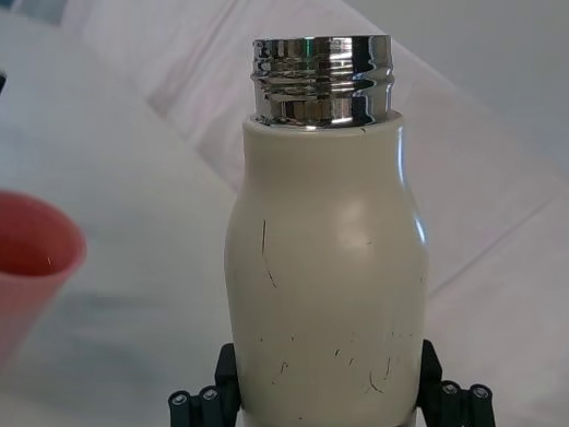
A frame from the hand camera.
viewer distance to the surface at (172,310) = 37 centimeters
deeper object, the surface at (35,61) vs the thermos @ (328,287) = The surface at (35,61)
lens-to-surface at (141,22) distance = 77 centimeters
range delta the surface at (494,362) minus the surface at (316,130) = 43 centimeters
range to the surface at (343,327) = 12 centimeters
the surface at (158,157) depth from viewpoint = 59 centimeters
